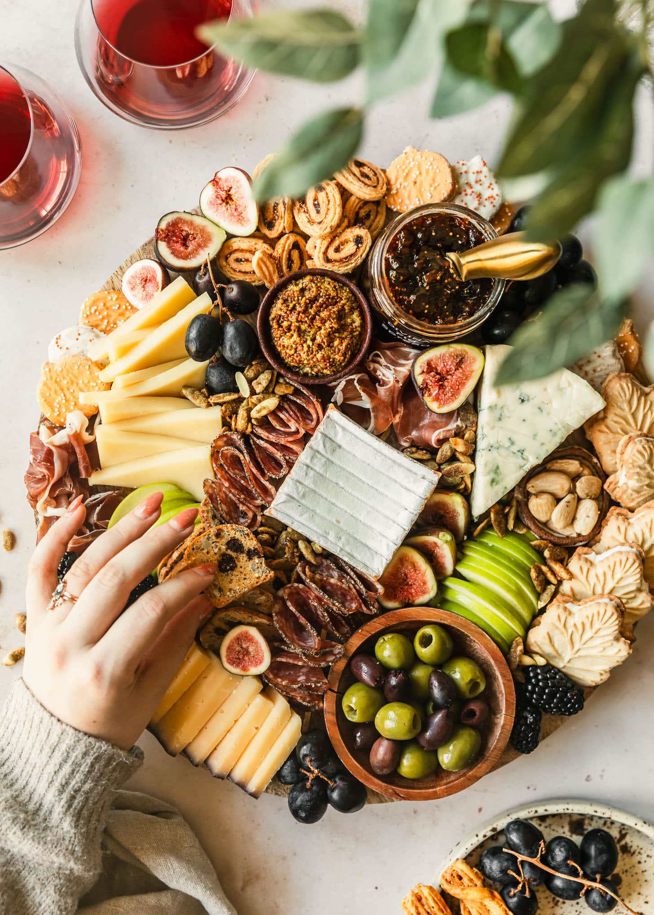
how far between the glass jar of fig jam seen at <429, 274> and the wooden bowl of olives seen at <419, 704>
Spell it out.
Twenty-four centimetres.
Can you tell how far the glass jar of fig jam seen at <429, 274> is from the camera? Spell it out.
Forty-eight centimetres.
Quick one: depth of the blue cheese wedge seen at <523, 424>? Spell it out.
Fifty centimetres.
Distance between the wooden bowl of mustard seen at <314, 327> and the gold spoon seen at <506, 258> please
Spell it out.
Eleven centimetres.
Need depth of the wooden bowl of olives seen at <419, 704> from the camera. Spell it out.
Fifty-one centimetres.
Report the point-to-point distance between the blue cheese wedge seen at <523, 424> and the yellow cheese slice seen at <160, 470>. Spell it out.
Twenty-one centimetres.
